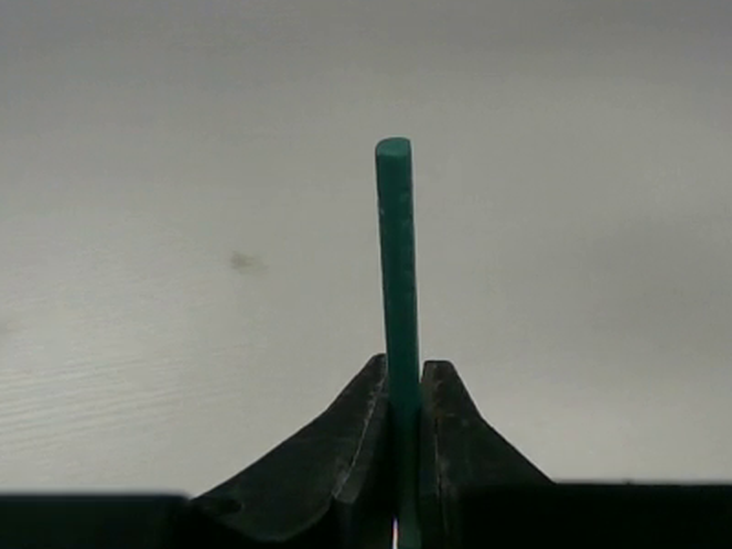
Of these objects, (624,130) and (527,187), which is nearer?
(527,187)

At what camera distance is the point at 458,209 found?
1.574 feet

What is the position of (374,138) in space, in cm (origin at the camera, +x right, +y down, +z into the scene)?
(0.6, -9.1, 48.4)

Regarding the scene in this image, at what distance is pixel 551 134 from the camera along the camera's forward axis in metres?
0.514

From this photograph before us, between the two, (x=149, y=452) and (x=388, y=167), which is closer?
(x=388, y=167)

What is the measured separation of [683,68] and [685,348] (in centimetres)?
23.6

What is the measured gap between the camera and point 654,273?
495 mm

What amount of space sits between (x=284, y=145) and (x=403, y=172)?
1.223ft

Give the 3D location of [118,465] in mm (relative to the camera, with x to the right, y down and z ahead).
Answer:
(-131, 102, 393)

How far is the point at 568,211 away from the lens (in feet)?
1.630

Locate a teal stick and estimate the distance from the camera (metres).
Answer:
(396, 242), 0.112 metres

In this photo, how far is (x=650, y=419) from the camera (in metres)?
0.459

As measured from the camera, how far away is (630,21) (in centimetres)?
56.4

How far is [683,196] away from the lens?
521 mm

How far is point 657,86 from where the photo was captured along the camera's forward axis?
0.549 meters

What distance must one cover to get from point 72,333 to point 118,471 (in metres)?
0.080

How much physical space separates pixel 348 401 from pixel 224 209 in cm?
34.8
